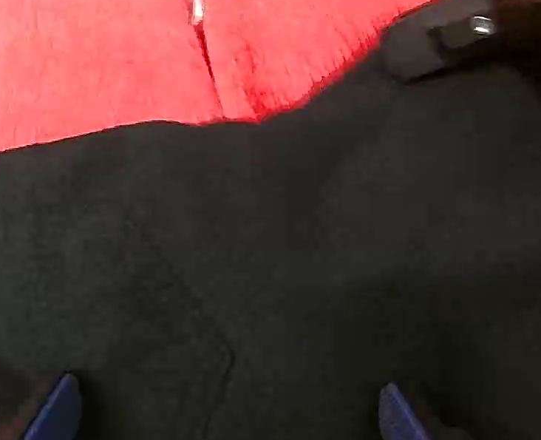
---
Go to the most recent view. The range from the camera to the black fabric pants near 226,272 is 13.5 centimeters.
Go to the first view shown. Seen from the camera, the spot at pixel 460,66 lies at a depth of 13.9 centimeters.
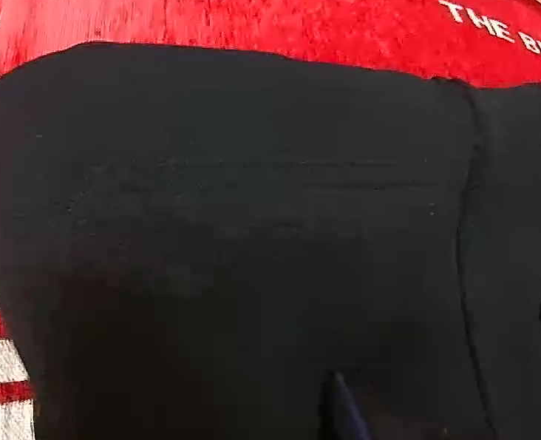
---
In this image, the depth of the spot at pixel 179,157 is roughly 12.8 centimeters.
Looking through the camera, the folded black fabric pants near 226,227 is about 12.5 centimeters away.
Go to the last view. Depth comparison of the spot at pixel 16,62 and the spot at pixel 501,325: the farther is the spot at pixel 16,62.
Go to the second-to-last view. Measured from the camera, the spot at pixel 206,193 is 14.2 centimeters away.
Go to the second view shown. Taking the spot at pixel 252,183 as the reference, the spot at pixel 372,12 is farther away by 15.1 centimeters.
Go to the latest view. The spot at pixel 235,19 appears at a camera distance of 23.8 centimeters.
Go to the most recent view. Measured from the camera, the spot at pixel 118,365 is 10.2 centimeters away.
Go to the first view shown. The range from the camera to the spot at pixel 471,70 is 13.7 centimeters.
